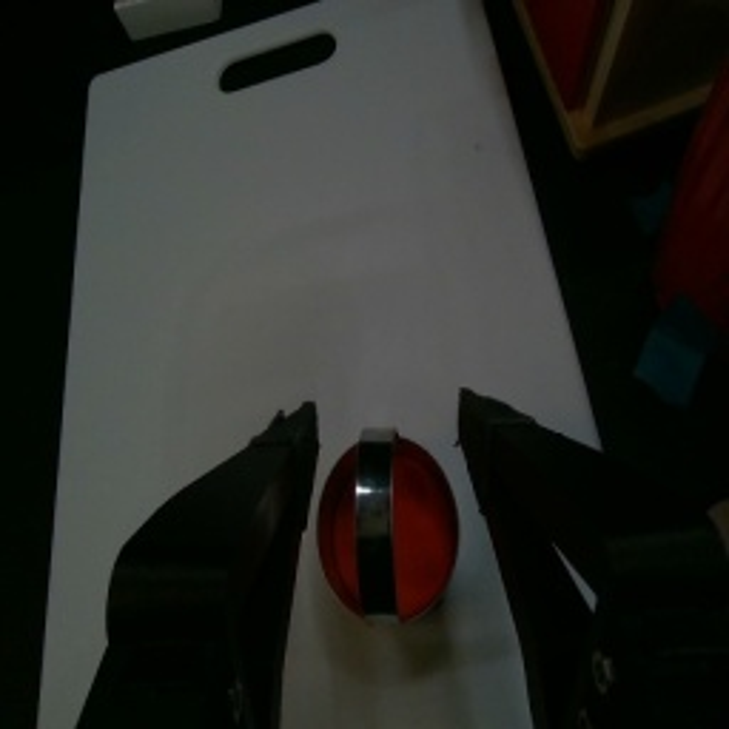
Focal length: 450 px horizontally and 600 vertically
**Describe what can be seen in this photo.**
Two dark gripper fingers reach in from the bottom of a dimly lit view, with a round red item with a shiny metal band across it between them. It is on a white cutting board with a slot at the far end. Part of a wooden-edged object and some red and blue-green items are visible on the right.

**Can you tell if the cutter at pixel (388, 528) is closer to the camera than the point at (98, 140)? Answer in JSON.**
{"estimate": true}

**What distance separates the point at (380, 516) from the camera (inches)? Answer in JSON.**
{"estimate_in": 5.5}

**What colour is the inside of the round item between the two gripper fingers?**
The inside of the round item is red.

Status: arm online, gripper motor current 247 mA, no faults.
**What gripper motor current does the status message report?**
247 mA

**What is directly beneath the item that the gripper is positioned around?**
A white cutting board

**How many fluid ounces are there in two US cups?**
There are 16 US fluid ounces in two US cups.

